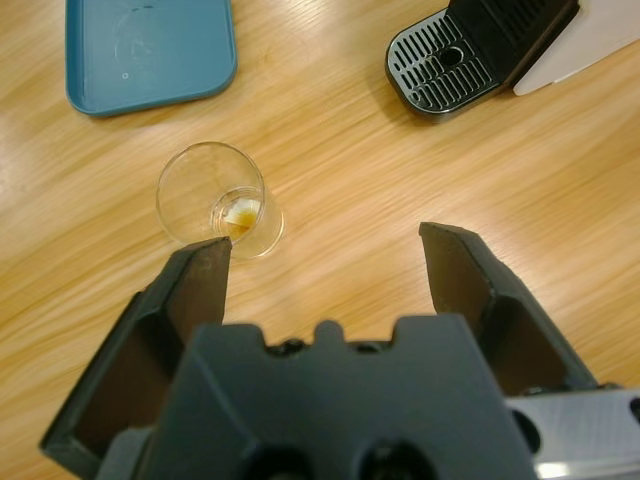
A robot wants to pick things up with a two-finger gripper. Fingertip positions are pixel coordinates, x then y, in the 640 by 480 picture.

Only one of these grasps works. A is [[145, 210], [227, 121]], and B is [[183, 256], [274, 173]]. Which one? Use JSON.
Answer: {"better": "B", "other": "slips"}

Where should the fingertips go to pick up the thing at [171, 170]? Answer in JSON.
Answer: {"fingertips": [[187, 257], [258, 156]]}

